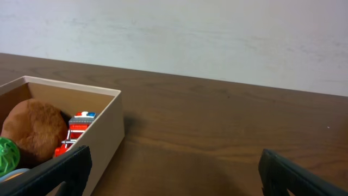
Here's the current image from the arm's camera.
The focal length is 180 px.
The side of the gripper that the plush at pixel (x=33, y=130) is on is the left.
The side of the gripper that the truck at pixel (x=77, y=130) is on is the left.
